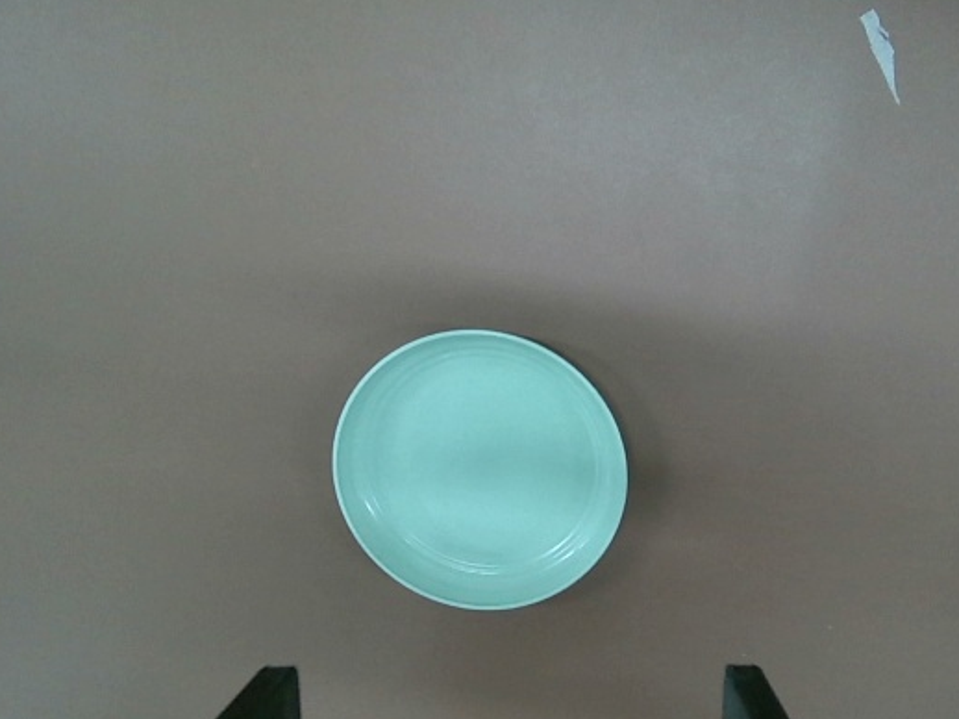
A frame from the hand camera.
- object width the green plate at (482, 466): 19.4 cm.
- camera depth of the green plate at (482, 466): 49.1 cm.
